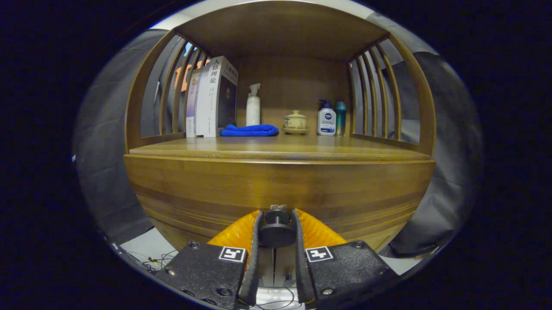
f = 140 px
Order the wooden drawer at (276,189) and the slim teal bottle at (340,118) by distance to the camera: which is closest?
wooden drawer
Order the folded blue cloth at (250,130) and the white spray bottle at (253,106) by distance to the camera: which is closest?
folded blue cloth
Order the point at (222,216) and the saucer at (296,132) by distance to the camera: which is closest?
point at (222,216)
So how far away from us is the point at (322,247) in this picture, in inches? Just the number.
2.5
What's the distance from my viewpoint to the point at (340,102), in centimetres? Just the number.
41.9
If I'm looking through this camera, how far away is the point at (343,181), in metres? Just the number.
0.129
